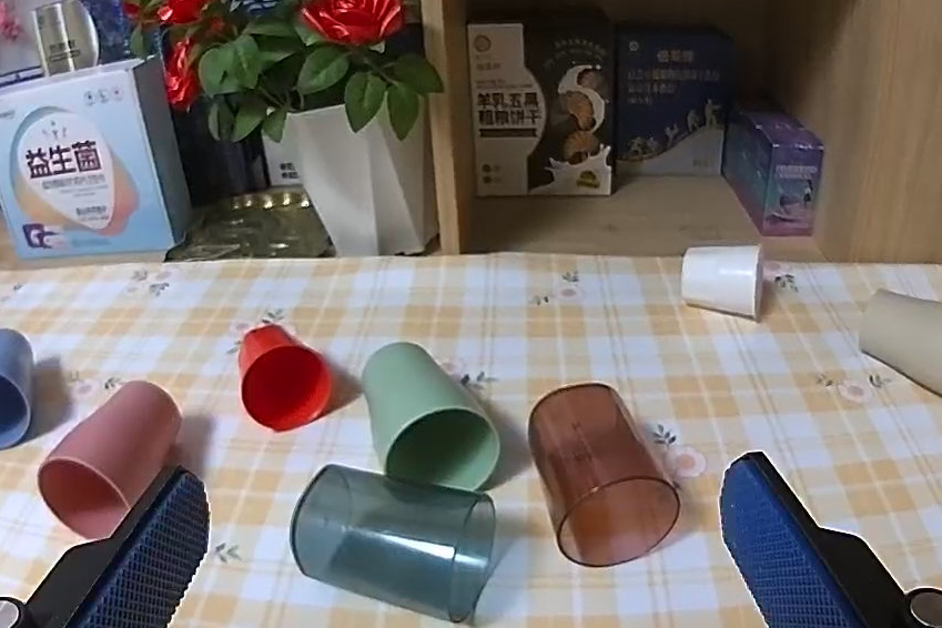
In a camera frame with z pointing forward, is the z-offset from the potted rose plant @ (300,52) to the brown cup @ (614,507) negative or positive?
negative
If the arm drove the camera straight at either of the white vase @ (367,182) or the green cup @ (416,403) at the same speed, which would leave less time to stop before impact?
the green cup
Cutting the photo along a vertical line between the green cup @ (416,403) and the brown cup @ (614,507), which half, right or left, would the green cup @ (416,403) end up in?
left
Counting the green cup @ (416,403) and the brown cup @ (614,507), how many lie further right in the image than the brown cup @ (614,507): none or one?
none
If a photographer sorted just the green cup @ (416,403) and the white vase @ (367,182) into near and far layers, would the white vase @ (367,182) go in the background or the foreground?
the background
